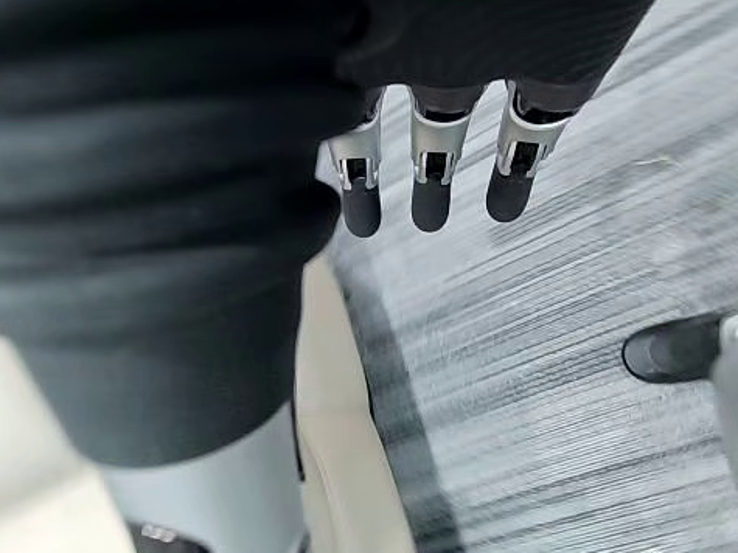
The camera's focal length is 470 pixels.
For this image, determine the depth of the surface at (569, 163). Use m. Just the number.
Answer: 0.567
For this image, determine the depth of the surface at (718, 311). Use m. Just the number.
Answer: 0.480
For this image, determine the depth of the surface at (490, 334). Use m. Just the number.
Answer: 0.591
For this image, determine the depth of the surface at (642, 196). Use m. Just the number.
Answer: 0.525
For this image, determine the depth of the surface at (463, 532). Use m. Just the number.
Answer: 0.581
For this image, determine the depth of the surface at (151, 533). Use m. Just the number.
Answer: 0.069
